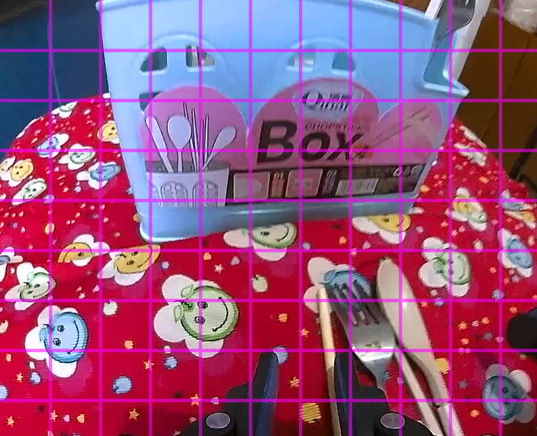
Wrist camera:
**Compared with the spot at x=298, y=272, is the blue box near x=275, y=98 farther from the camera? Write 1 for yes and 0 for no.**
0

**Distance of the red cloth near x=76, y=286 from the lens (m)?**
0.150

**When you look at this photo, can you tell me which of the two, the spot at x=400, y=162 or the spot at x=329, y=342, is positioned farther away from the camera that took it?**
spot at x=400, y=162

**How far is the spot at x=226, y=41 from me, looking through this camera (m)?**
0.113

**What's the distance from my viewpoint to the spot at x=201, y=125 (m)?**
0.137

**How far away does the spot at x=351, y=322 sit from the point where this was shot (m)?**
0.135

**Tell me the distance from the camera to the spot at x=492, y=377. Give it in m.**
0.120

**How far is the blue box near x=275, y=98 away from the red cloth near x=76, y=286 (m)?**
0.140

